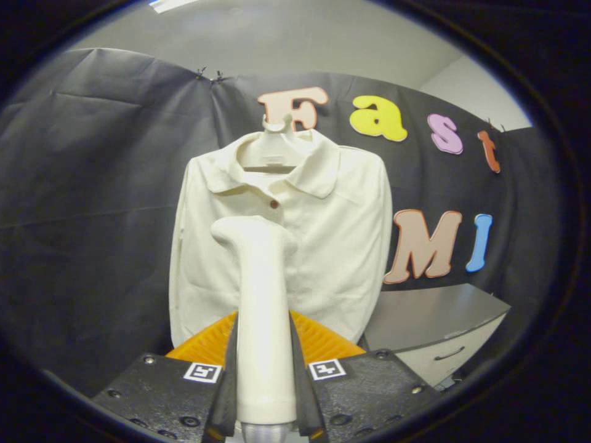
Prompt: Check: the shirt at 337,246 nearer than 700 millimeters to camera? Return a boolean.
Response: true

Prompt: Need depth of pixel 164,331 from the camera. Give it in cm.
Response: 41 centimeters

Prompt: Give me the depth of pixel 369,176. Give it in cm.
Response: 33 centimeters

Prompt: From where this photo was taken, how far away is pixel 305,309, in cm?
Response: 31 centimeters

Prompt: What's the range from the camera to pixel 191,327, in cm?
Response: 34 centimeters

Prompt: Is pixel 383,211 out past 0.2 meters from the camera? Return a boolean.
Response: true

